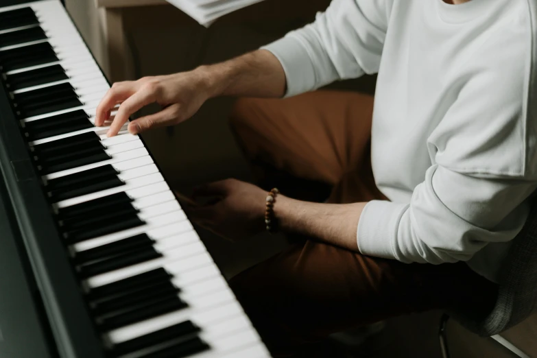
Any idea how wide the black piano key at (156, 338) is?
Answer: 1.3 cm
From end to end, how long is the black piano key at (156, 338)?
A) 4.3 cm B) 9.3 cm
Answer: B
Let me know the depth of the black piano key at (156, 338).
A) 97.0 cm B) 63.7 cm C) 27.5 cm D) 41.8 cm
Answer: A
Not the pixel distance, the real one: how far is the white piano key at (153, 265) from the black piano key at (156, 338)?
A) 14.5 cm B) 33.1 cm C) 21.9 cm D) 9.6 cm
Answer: D
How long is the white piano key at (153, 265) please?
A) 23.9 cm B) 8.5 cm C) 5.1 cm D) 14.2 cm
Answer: D
